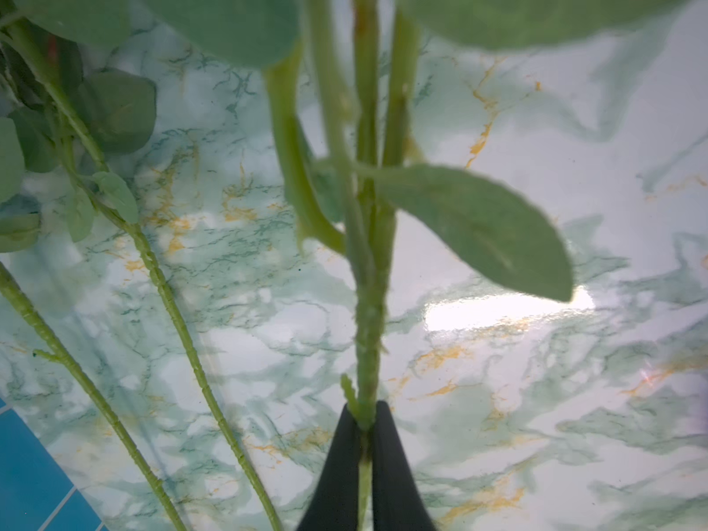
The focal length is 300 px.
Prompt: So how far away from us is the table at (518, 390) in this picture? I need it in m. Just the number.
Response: 0.171

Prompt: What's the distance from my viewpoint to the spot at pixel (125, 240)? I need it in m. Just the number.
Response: 0.161

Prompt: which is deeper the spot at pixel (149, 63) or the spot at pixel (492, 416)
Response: spot at pixel (492, 416)

